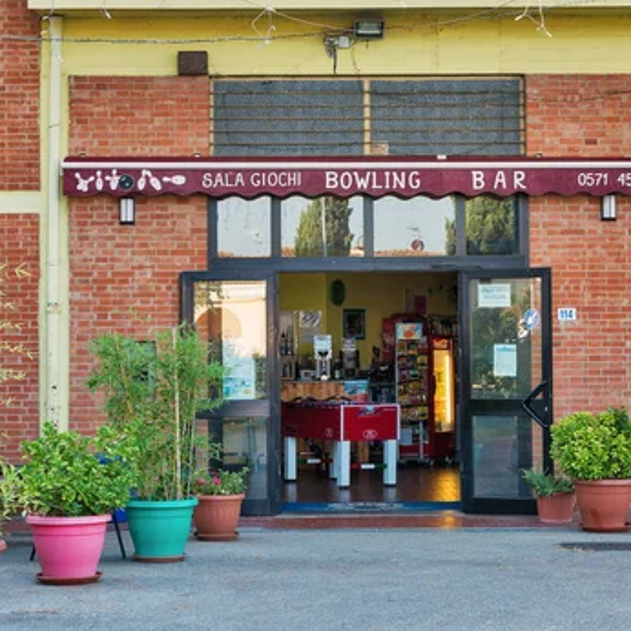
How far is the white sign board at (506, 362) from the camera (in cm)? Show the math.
Opposite edges: (504, 343), (504, 377)
Physical span ≈ 32.1 cm
Span in the image = 377 − 343 = 34 px
Focal length ≈ 1680 px
Depth = focal length × physical span / span in the image = 1680 × 32.1 / 34 = 1586.1 cm
